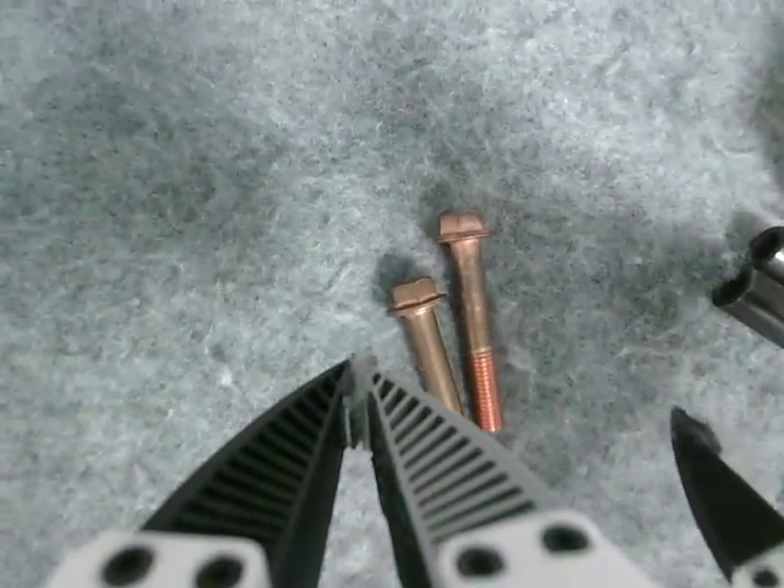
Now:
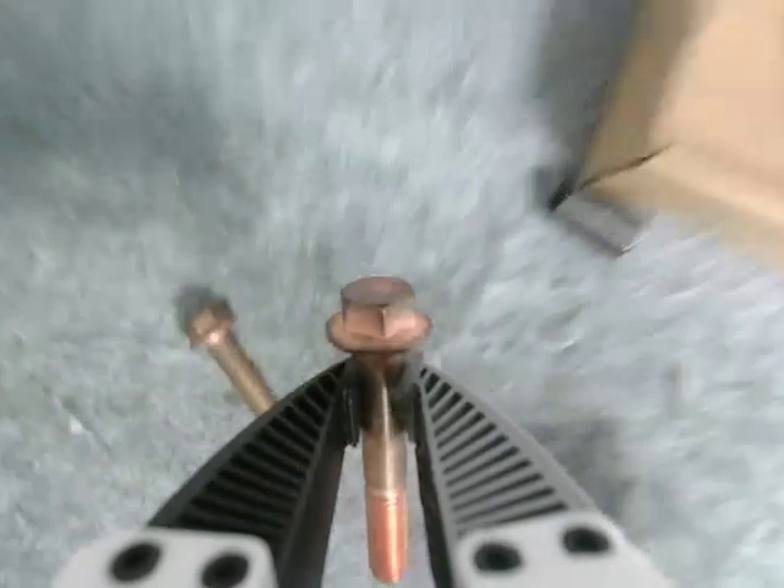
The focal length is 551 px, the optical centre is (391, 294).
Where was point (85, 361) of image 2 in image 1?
[245, 309]
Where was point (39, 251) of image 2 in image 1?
[223, 183]
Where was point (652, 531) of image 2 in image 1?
out of view
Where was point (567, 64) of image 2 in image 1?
out of view
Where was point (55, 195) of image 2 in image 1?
[252, 127]
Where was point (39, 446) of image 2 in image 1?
[177, 394]
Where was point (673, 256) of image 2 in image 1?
out of view
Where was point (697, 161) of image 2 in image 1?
out of view
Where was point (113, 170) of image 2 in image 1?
[316, 112]
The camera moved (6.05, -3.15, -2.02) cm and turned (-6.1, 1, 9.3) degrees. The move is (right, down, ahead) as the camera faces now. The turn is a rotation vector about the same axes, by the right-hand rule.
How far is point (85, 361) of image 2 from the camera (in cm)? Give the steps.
In image 1: (245, 309)
Lens distortion: small
Corrected for the turn = (245, 309) rotated by (6.1, -1, -9.3) degrees = (234, 275)
Shift in x = 234 - 85 = 149 px
Pixels from centre = 234 - 391 = -157 px
Depth = (focal length · move right - pixels from centre · move ahead) / shift = (551 · 6.05 - (-157) · (-2.02)) / 149 = (3333.55 - 317.14) / 149 = 3016.41 / 149 = 20.2 cm
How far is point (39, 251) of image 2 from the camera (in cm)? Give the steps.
In image 1: (223, 183)
Lens distortion: small
Corrected for the turn = (223, 183) rotated by (6.1, -1, -9.3) degrees = (187, 151)
Shift in x = 187 - 39 = 148 px
Pixels from centre = 187 - 391 = -204 px
Depth = (focal length · move right - pixels from centre · move ahead) / shift = (551 · 6.05 - (-204) · (-2.02)) / 148 = (3333.55 - 412.08) / 148 = 2921.47 / 148 = 19.7 cm
